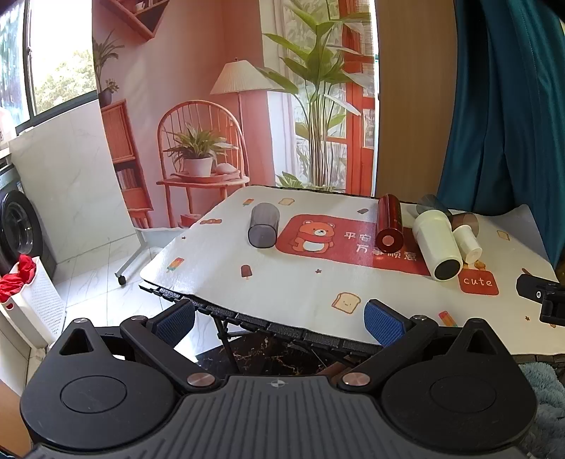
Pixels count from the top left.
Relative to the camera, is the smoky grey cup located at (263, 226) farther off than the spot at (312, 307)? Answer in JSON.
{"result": true}
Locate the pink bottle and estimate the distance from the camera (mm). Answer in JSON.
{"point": null, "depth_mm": null}
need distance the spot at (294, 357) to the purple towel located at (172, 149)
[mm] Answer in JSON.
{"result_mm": null}
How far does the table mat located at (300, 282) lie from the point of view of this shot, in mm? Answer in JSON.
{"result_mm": 477}
